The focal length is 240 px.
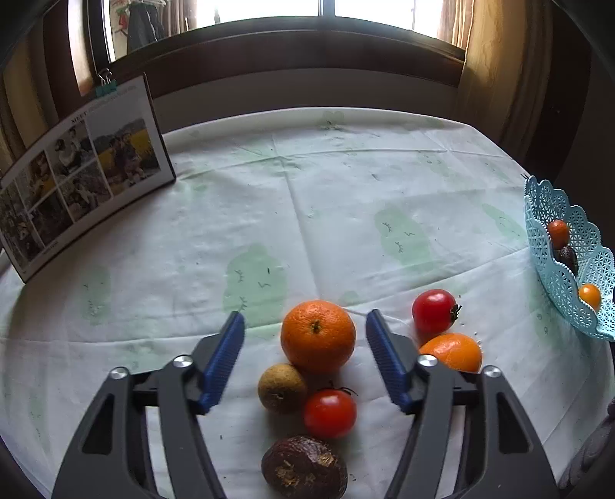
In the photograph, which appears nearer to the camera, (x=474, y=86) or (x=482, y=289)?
(x=482, y=289)

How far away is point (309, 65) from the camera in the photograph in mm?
468

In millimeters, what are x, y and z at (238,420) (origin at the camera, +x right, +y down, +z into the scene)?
(-37, 92, 103)

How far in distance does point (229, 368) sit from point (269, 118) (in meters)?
0.323

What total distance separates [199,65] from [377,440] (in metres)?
0.707

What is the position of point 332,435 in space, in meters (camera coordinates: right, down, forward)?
(0.013, 0.085, 0.086)

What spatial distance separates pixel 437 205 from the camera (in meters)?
0.209

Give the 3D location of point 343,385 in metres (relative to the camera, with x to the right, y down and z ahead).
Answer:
(0.022, 0.074, 0.117)

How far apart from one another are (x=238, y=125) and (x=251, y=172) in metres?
0.115

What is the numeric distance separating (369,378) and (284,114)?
336mm

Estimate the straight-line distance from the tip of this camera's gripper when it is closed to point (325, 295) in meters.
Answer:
0.027

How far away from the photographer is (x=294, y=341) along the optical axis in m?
0.107

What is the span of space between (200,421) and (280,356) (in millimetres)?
64

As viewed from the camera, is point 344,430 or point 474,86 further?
point 474,86

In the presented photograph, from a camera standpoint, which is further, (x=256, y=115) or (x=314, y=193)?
(x=256, y=115)

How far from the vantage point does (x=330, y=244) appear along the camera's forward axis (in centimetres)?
17.8

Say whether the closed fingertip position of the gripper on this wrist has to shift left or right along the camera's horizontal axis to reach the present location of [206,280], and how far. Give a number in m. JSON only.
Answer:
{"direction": "left", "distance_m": 0.070}

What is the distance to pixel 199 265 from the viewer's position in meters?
0.167

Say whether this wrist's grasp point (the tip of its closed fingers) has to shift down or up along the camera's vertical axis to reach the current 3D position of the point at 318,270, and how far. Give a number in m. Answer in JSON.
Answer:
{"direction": "up", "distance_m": 0.023}

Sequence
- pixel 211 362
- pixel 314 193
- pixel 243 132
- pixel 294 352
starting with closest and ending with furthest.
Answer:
pixel 211 362 → pixel 294 352 → pixel 314 193 → pixel 243 132

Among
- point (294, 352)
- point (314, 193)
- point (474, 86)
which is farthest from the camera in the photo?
point (474, 86)

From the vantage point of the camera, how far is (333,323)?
10.9cm

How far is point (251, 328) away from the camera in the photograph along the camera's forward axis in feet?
0.455

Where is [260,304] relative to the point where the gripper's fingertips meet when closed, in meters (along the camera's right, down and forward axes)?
(-0.028, -0.002, 0.018)

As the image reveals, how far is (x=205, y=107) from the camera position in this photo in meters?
0.484

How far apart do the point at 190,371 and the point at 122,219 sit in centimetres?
22.8

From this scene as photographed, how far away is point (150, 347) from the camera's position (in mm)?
126
